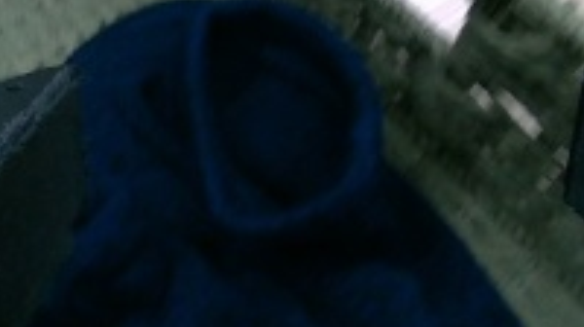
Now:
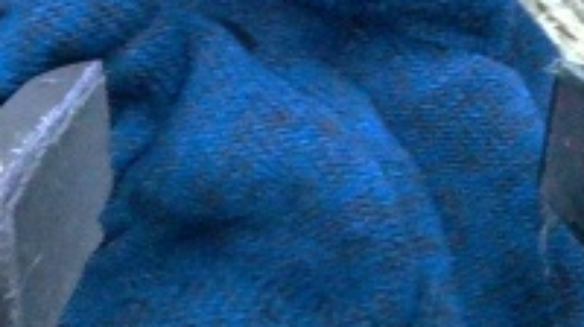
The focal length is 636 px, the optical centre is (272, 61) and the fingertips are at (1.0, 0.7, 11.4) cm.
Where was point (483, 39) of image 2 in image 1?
[378, 253]
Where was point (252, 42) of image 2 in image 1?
[215, 259]
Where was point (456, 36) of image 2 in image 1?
[358, 252]
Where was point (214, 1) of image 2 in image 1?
[192, 225]
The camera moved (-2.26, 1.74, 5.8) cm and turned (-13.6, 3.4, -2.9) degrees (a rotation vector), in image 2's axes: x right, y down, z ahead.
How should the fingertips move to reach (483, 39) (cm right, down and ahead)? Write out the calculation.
Same point in image 1: (378, 253)
Lens distortion: small
Corrected for the turn = (378, 253) rotated by (13.6, -3.4, 2.9) degrees = (330, 100)
Shift in x = 330 - 483 = -153 px
Pixels from centre = 330 - 272 = 58 px
Depth = (focal length * move right - pixels from centre * move ahead) / shift = (636 * (-2.26) - 58 * 5.8) / (-153) = (-1437.36 - 336.4) / (-153) = -1773.76 / (-153) = 11.6 cm
Right of the camera = (x - centre x) * depth / focal length = (483 - 272) * 11.6 / 636 = 3.8 cm
Down from the camera = (y - centre y) * depth / focal length = (39 - 61) * 11.6 / 636 = -0.4 cm
From the fingertips = (right, down, depth) - fingertips = (3.8, -0.4, 11.6) - (1.0, 0.7, 11.4) = (2.8, -1.1, 0.2) cm
Between the fingers? maybe
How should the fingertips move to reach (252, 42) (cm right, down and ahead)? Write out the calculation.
Same point in image 1: (215, 259)
Lens distortion: small
Corrected for the turn = (215, 259) rotated by (13.6, -3.4, 2.9) degrees = (174, 99)
Shift in x = 174 - 252 = -78 px
Pixels from centre = 174 - 272 = -98 px
Depth = (focal length * move right - pixels from centre * move ahead) / shift = (636 * (-2.26) - (-98) * 5.8) / (-78) = (-1437.36 - (-568.4)) / (-78) = -868.96 / (-78) = 11.1 cm
Right of the camera = (x - centre x) * depth / focal length = (252 - 272) * 11.1 / 636 = -0.3 cm
Down from the camera = (y - centre y) * depth / focal length = (42 - 61) * 11.1 / 636 = -0.3 cm
From the fingertips = (right, down, depth) - fingertips = (-0.3, -0.3, 11.1) - (1.0, 0.7, 11.4) = (-1.3, -1.0, -0.3) cm
Between the fingers? maybe
